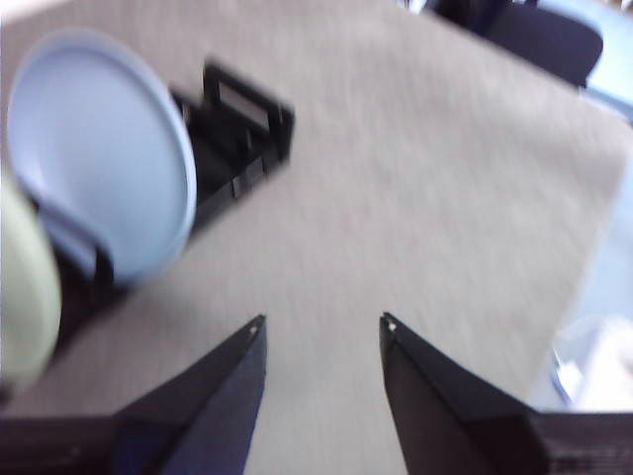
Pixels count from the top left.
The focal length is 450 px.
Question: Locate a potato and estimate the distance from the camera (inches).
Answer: I can't tell, because I don't see any potato.

